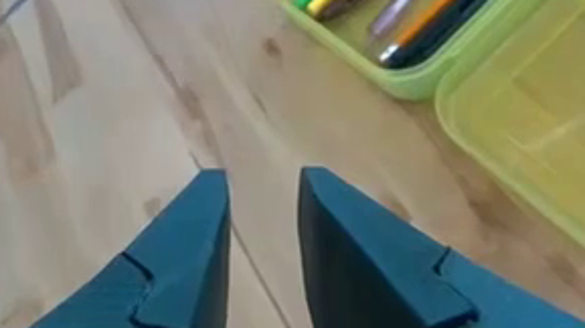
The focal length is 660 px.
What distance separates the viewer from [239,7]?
0.47 metres

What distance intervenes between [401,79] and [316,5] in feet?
0.33

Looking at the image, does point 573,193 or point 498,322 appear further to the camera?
point 573,193

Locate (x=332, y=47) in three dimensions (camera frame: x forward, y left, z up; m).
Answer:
(0.393, -0.023, 0.070)

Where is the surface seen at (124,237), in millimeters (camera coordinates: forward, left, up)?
(417, 107, -47)

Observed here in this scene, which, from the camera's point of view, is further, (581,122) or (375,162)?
(375,162)

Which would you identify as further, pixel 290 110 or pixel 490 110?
pixel 290 110

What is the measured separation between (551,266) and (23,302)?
31.1cm

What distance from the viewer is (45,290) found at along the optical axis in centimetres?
42.1

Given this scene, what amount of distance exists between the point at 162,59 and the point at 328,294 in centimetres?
40.4

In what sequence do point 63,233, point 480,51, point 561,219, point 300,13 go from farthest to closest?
point 63,233
point 300,13
point 480,51
point 561,219

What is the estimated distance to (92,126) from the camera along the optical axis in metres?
0.47

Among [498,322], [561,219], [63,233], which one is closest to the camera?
[498,322]

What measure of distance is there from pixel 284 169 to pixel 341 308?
31.0cm

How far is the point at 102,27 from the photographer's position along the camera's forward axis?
513mm

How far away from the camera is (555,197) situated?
0.34m

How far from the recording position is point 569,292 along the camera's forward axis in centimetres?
31.9

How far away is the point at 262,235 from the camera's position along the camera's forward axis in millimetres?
385

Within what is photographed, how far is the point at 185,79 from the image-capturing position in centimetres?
45.6

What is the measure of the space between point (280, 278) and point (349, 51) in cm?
13.1

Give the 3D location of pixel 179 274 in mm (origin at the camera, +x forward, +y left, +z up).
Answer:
(70, 12, -11)

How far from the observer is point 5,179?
1.565 ft

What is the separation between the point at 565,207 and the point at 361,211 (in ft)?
0.90
